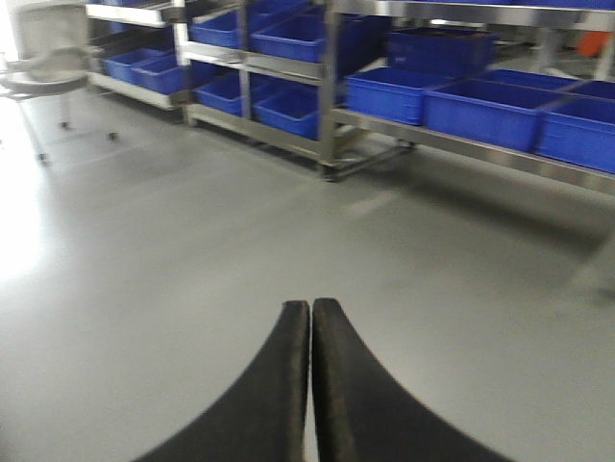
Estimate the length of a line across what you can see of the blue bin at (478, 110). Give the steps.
Real span ≈ 46.9 cm
Edge pixels: (426, 101), (539, 122)
Apparent span = √((539 − 426)² + (122 − 101)²) = 115 px
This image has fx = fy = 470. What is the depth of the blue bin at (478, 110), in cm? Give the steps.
Distance = focal length × real span ÷ apparent span = 470 × 46.9 ÷ 115 = 191.7 cm
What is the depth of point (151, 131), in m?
3.340
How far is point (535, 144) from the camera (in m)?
1.797
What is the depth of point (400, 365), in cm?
137.0
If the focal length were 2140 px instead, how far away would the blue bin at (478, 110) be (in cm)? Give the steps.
Distance = focal length × real span ÷ apparent span = 2140 × 46.9 ÷ 115 = 872.7 cm
